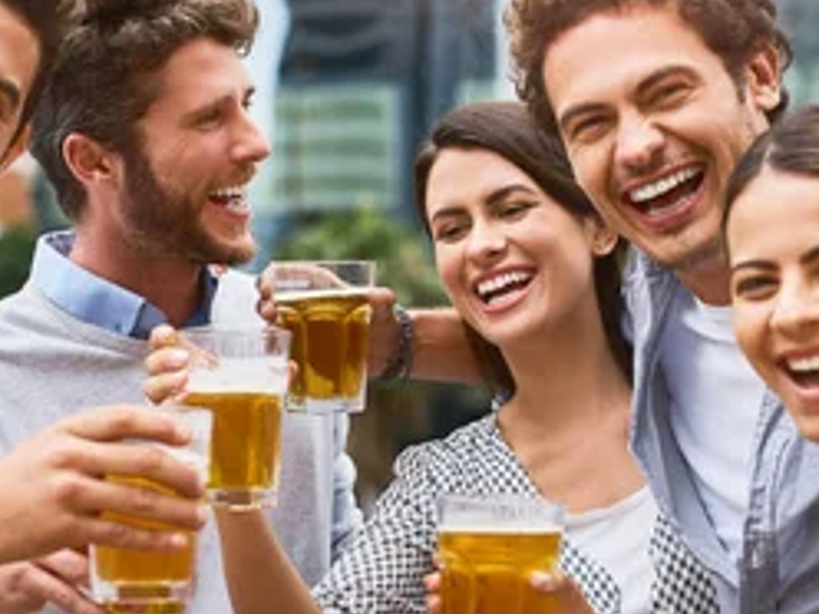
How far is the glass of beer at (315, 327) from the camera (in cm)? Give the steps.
Edges: (320, 260), (320, 412)
Physical span ≈ 17.0 cm
Span in the image = 412 - 260 = 152 px
Focal length ≈ 2090 px
Depth = focal length · physical span / span in the image = 2090 · 17.0 / 152 = 233.8 cm
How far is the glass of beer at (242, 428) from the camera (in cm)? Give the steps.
Edges: (235, 328), (238, 508)
Physical span ≈ 17.2 cm
Span in the image = √((238 - 235)² + (508 - 328)²) = 180 px
Depth = focal length · physical span / span in the image = 2090 · 17.2 / 180 = 199.7 cm
